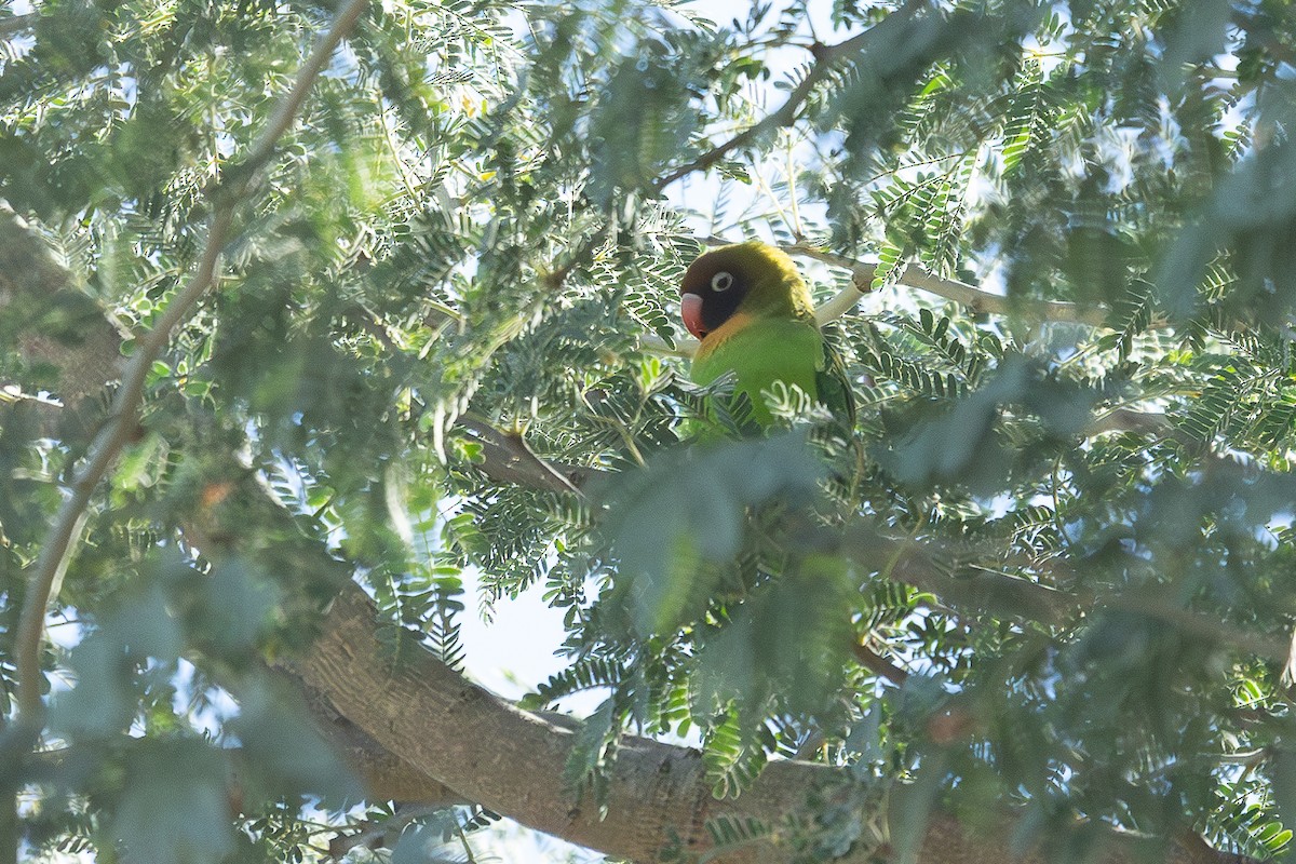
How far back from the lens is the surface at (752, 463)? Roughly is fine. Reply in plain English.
It's about 42 cm away.
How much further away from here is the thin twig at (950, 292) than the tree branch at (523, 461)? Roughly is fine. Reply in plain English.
My estimate is 18 cm.
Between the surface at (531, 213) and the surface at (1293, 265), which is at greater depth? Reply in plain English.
Looks like the surface at (531, 213).
